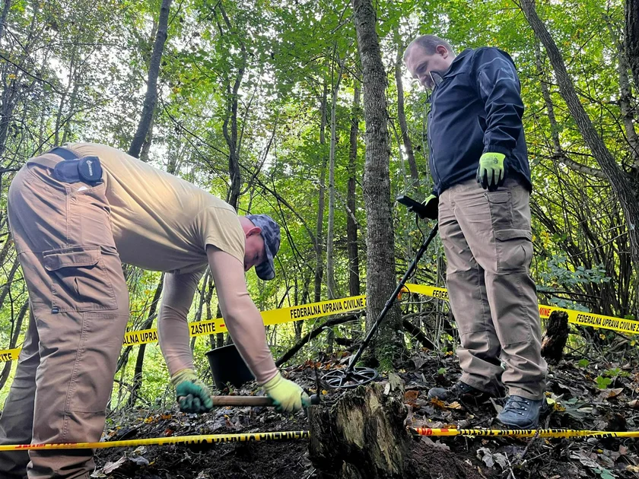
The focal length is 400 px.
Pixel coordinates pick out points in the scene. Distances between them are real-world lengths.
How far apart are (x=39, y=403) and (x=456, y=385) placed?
236cm

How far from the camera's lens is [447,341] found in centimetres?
570

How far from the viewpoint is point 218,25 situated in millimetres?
6480

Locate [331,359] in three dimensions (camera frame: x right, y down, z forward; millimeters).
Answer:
(127, 1290, 4320)

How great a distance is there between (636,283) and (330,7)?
6081 mm

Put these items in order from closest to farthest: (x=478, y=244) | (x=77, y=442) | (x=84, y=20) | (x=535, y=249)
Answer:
(x=77, y=442) < (x=478, y=244) < (x=535, y=249) < (x=84, y=20)

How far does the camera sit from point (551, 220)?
6715 millimetres

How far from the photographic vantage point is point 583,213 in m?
6.25

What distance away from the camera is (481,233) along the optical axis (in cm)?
241

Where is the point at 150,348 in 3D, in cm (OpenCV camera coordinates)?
(-923, 596, 2189)

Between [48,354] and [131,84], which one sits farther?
[131,84]

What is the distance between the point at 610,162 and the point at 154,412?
5.70m

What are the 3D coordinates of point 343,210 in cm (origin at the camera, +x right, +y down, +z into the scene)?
(65, -80, 1096)

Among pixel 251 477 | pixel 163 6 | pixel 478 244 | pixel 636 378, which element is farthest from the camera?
pixel 163 6

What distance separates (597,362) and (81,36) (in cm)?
1076

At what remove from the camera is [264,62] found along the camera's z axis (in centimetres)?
654

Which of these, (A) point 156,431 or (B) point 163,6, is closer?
(A) point 156,431

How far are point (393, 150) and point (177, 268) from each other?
9741 millimetres

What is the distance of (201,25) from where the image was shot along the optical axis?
9461 mm

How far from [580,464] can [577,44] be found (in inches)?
382

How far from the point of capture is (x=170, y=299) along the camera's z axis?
2.28 metres

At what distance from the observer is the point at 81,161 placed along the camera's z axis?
1733 millimetres

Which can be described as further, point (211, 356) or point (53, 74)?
point (53, 74)
